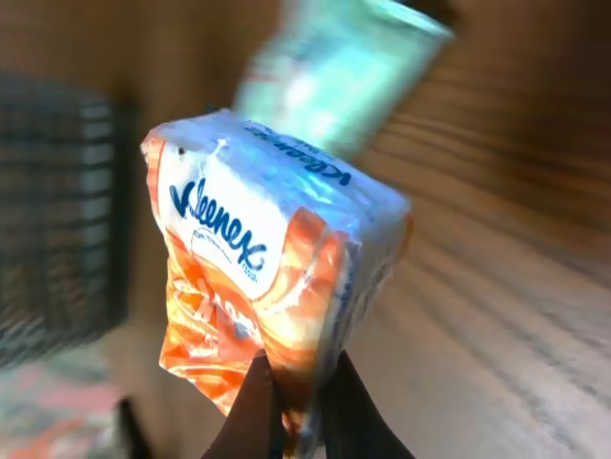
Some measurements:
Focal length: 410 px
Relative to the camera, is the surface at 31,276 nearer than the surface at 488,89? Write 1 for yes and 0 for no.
0
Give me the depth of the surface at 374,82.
The surface at 374,82 sits 16 centimeters from the camera.
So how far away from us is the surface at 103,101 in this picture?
The z-distance from the camera to the surface at 103,101 is 50 centimeters.
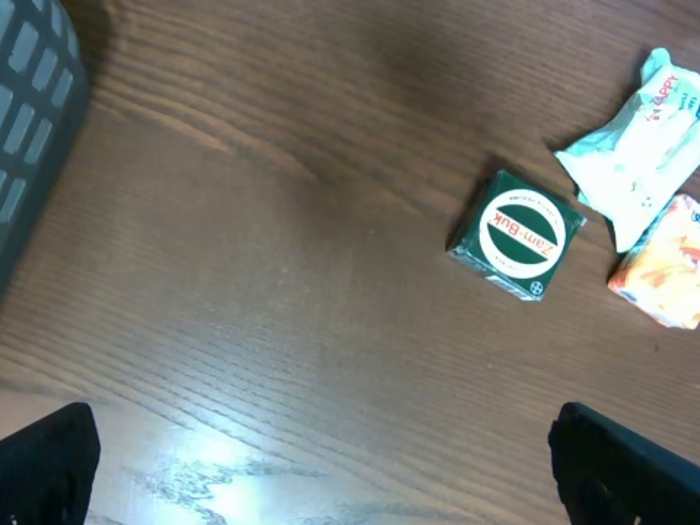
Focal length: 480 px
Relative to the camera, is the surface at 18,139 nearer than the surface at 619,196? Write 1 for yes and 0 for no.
1
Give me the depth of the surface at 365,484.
The surface at 365,484 sits 31 centimeters from the camera.
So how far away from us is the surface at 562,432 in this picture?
The z-distance from the camera to the surface at 562,432 is 9 centimeters.
